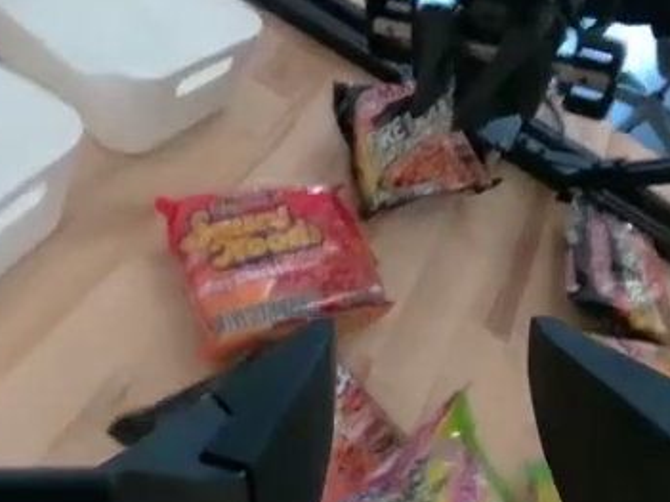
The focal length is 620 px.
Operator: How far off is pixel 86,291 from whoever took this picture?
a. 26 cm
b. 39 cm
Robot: b
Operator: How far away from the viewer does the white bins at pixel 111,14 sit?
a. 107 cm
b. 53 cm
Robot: b
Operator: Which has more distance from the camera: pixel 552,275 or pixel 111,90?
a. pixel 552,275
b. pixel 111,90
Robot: a
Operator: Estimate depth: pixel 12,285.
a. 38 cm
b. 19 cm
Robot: a
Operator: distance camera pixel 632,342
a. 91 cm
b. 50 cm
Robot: b
